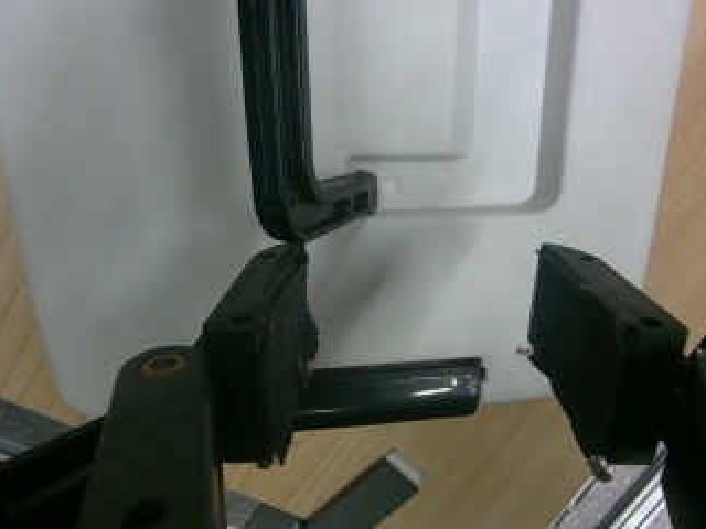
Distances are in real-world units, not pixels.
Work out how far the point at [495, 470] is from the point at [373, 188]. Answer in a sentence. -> I get 0.126 metres.
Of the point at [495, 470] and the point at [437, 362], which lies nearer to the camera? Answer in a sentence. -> The point at [437, 362] is nearer.
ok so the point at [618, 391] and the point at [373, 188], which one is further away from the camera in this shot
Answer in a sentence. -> The farther one is the point at [373, 188].
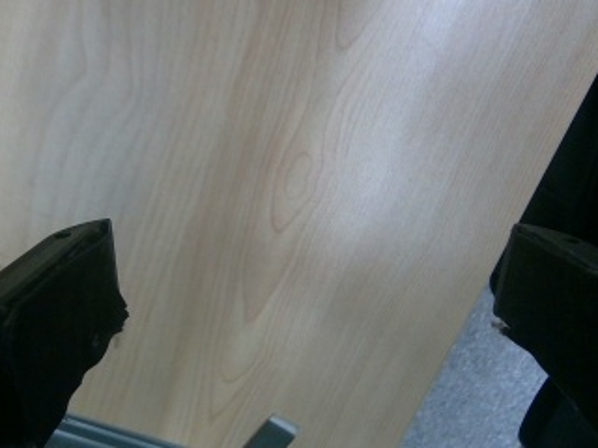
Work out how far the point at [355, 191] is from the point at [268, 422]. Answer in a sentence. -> I get 0.149 metres.
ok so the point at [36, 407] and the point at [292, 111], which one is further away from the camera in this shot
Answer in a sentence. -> The farther one is the point at [292, 111].
